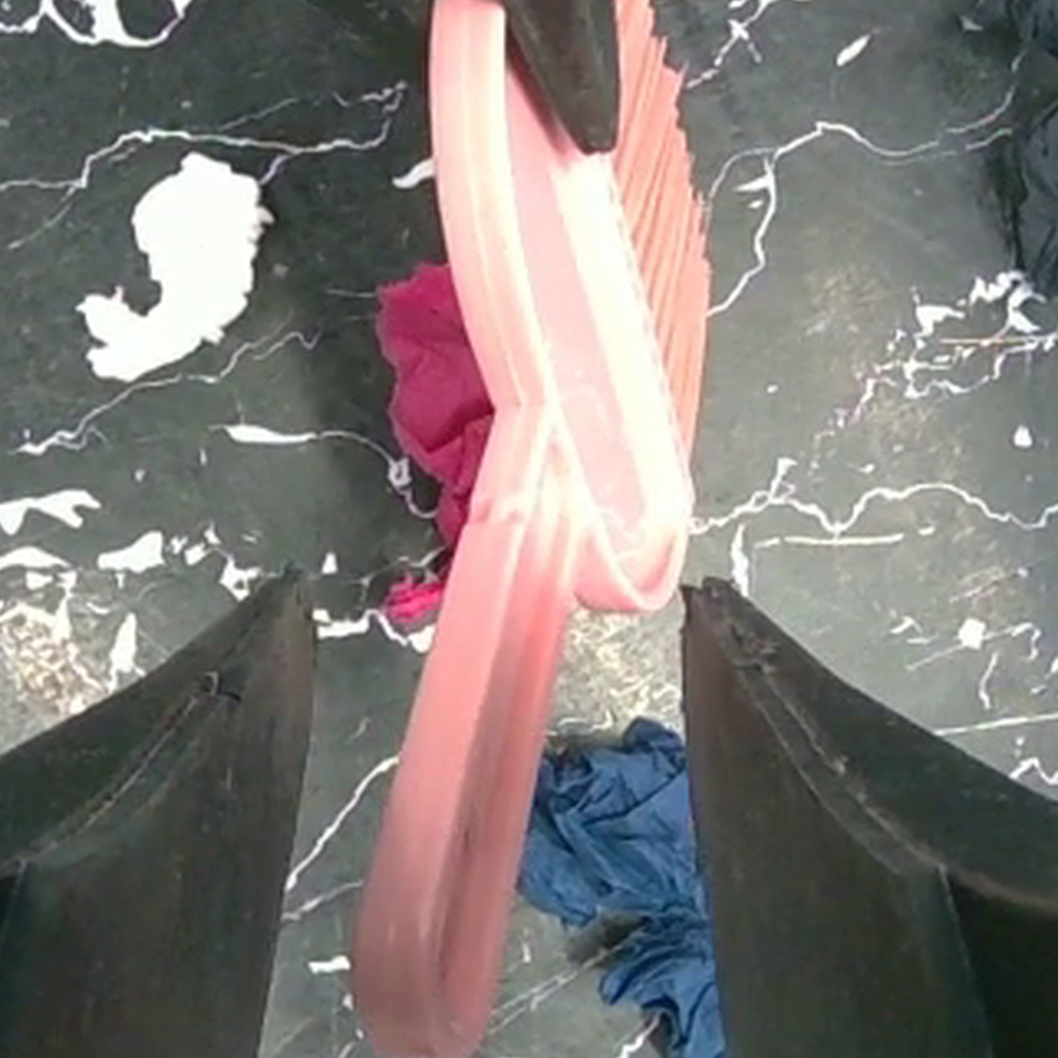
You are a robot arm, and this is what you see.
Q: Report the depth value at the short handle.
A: approximately 12.7 centimeters
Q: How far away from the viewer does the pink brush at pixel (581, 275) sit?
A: approximately 19.7 centimeters
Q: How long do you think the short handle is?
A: approximately 7.7 centimeters
